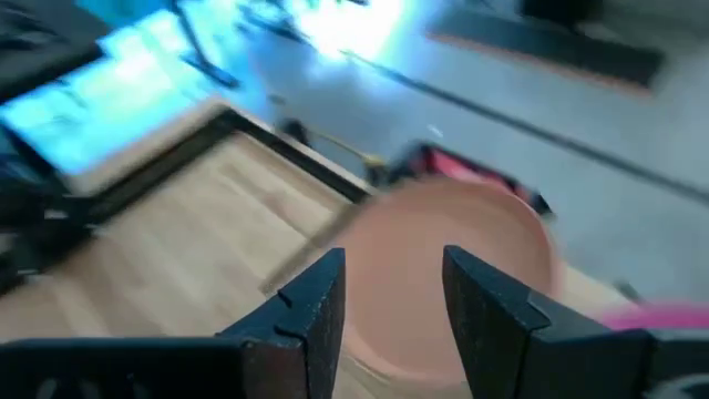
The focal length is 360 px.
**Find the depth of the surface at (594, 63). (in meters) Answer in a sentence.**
The surface at (594, 63) has a depth from the camera of 2.09 meters.

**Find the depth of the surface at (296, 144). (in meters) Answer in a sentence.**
The surface at (296, 144) has a depth from the camera of 0.68 meters.

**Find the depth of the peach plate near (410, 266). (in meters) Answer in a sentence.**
The peach plate near (410, 266) has a depth from the camera of 0.32 meters.

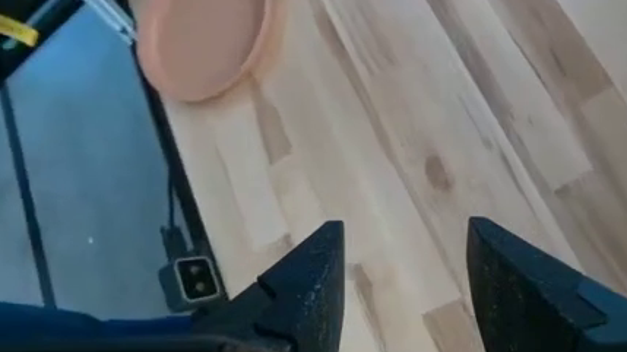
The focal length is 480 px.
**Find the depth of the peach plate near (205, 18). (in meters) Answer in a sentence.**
The peach plate near (205, 18) has a depth from the camera of 0.55 meters.

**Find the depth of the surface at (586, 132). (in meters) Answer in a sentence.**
The surface at (586, 132) has a depth from the camera of 0.34 meters.

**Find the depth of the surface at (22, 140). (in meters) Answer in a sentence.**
The surface at (22, 140) has a depth from the camera of 2.26 meters.

